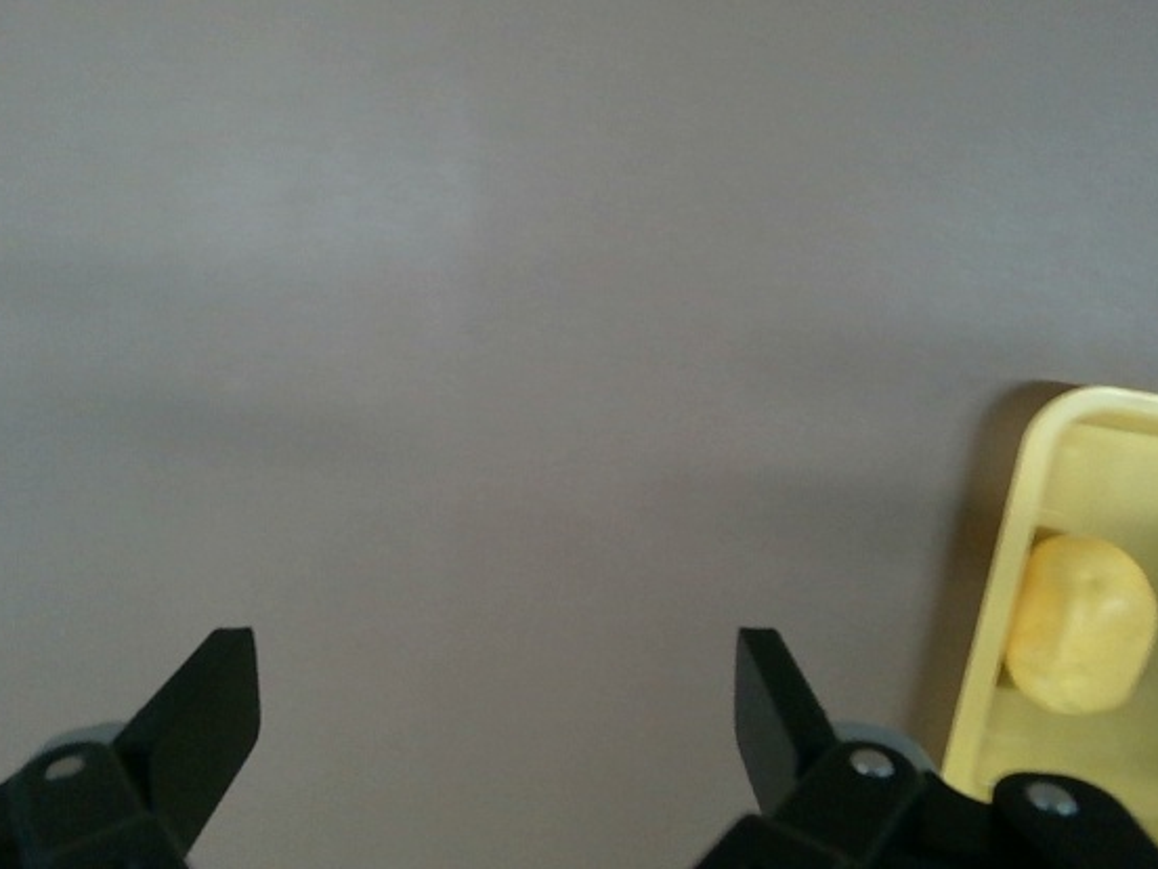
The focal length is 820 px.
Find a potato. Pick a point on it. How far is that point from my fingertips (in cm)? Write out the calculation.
Where the fingertips would meet: at (498, 681), depth ≈ 16.4 cm
Potato: at (1085, 611), depth ≈ 41.1 cm
Ahead = object depth − fingertip depth = 41.1 − 16.4 = 24.7 cm
Right of the fingertips ≈ 28.3 cm
Down from the fingertips ≈ 5.9 cm
Distance = √(ahead² + right² + down²) = √(24.7² + 28.3² + 5.9²) = 38.0 cm
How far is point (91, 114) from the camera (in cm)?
49.9
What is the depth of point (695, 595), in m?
0.471
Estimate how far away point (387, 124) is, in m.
0.469
